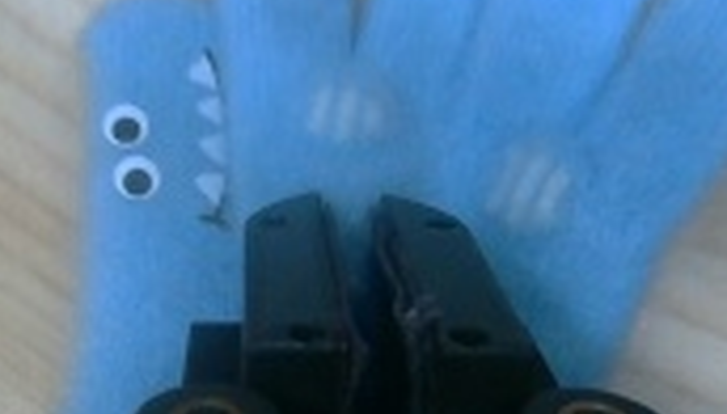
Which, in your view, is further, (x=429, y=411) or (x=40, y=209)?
(x=40, y=209)

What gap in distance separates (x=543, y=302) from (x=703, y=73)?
0.032 metres

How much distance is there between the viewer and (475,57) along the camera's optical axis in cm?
10.9

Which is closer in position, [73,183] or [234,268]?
[234,268]

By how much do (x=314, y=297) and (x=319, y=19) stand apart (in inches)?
1.48

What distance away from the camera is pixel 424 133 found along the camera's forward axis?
0.342 ft

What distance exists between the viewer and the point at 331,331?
79mm

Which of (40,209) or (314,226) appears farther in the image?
(40,209)

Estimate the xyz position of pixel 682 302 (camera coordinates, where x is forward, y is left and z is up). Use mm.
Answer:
(123, -41, -12)

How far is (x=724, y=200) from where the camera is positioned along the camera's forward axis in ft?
0.416

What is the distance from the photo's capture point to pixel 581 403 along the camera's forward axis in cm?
7.6

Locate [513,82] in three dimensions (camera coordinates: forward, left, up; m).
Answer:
(0.107, -0.017, 0.014)

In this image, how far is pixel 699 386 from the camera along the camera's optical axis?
121 mm

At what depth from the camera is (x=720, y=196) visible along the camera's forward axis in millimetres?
125

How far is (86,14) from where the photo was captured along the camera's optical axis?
125 mm

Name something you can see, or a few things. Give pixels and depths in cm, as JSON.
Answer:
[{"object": "fabric", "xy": [361, 226], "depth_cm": 10.0}]

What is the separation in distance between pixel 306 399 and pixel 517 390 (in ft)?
0.057
